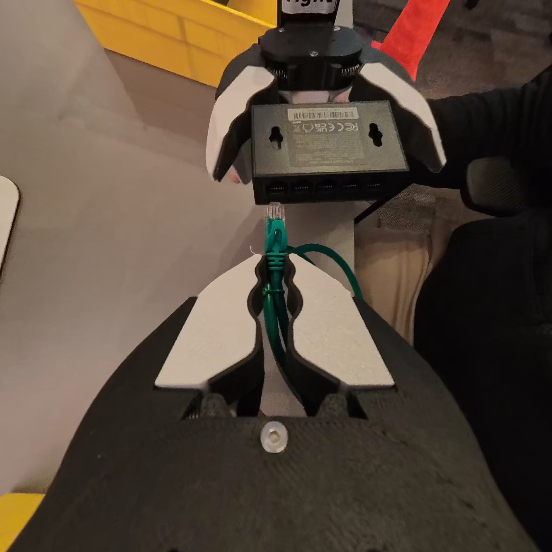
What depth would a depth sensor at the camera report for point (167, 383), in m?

0.063 m.

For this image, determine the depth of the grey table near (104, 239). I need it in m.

0.274 m.

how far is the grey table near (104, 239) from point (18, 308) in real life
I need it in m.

0.111 m.

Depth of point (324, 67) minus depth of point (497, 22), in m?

-1.368 m.

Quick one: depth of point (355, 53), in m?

0.156 m.

